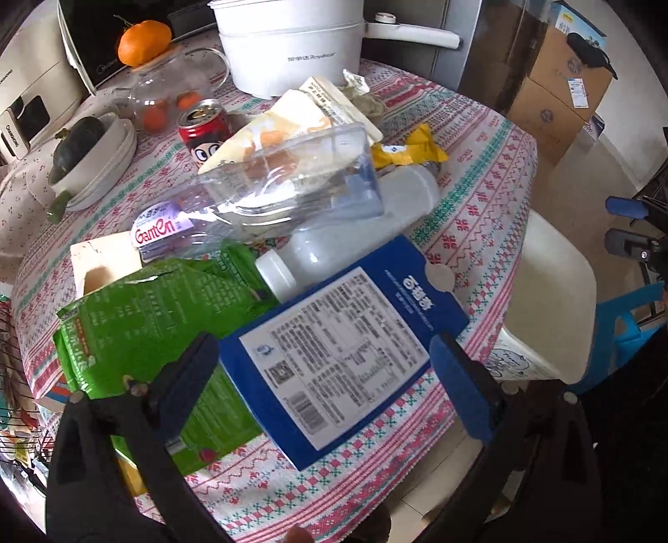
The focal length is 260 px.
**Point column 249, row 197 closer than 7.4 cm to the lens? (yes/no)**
no

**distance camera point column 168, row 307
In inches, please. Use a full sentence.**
The range from the camera to point column 168, row 307 is 5.9 in.

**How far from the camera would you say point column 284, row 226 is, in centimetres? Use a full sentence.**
Relative to the camera, point column 284, row 226 sits at a depth of 17.1 cm.

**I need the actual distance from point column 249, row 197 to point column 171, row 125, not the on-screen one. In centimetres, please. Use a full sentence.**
Point column 249, row 197 and point column 171, row 125 are 31.0 cm apart.

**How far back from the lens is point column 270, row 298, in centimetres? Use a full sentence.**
In camera coordinates, point column 270, row 298 has a depth of 18.7 cm.

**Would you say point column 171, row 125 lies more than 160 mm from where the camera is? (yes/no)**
yes

